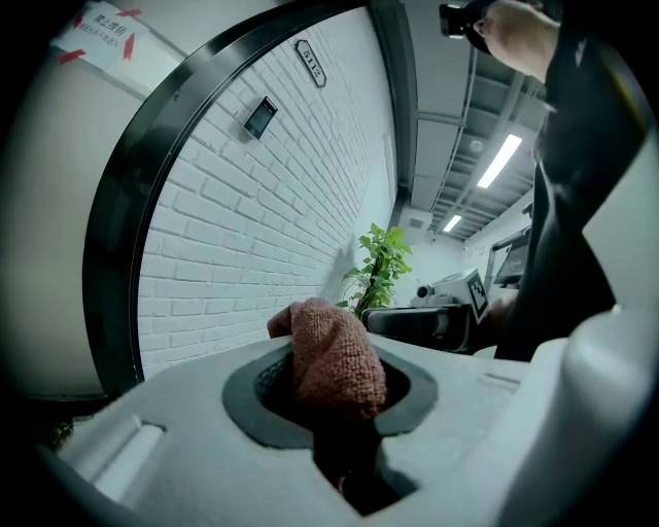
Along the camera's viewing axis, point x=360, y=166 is 48.0 in out.
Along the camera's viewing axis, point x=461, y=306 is 5.3 in out.
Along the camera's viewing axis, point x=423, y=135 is 63.7 in out.
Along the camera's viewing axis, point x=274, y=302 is 30.8 in out.
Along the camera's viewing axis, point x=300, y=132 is 22.1 in out.
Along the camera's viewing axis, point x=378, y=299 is 56.1 in out.
